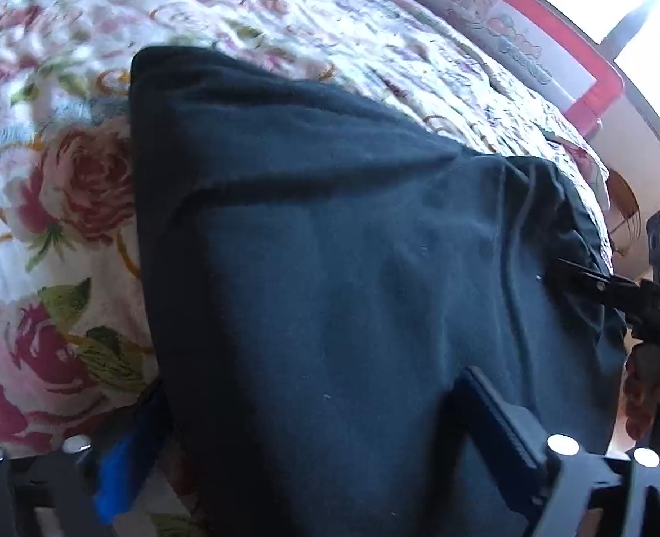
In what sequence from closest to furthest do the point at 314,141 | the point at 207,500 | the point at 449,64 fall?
1. the point at 207,500
2. the point at 314,141
3. the point at 449,64

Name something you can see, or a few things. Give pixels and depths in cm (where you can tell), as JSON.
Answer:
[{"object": "dark pants", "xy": [335, 239], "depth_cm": 11.3}, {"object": "floral bedspread", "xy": [8, 138]}]

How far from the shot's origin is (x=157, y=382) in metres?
0.091

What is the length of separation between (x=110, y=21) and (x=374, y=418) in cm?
30.9

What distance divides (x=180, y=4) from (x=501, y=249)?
1.042 ft

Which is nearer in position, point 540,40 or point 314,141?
point 314,141

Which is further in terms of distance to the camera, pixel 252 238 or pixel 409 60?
pixel 409 60

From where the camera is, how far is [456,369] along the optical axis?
4.48 inches

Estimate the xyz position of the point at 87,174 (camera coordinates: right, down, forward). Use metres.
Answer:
(-0.106, -0.043, 0.122)

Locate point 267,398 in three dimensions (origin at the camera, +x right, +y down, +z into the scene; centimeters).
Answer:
(-1.5, 3.0, 7.7)

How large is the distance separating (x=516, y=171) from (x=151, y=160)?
0.215 meters

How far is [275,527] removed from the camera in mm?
66

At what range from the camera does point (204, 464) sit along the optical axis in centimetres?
7.5

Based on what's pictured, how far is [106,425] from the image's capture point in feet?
0.226

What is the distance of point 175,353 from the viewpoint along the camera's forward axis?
8.3 centimetres

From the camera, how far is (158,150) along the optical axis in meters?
0.101

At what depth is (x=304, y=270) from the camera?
100 mm

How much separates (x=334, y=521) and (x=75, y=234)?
13.2cm
